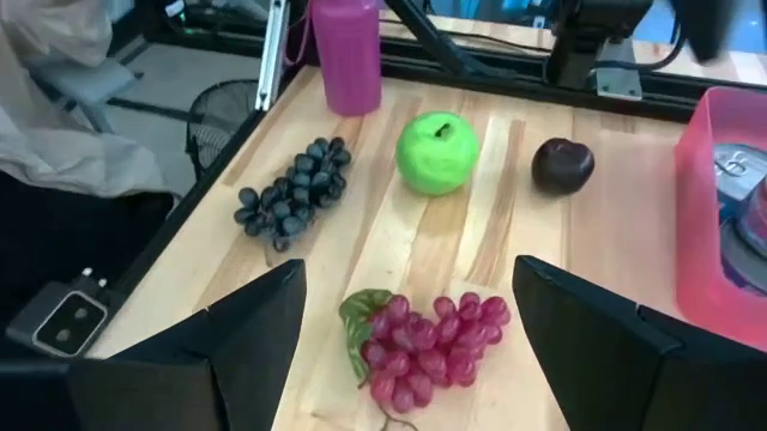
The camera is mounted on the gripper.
<question>Would a sideways shift to the camera's right take the gripper away from or toward the green apple?</question>
<answer>toward</answer>
<question>Which way, right or left, should the pink tray at (720, 307) be pushed, as seen from the camera, to bring it to the middle of the picture?</question>
<answer>left</answer>
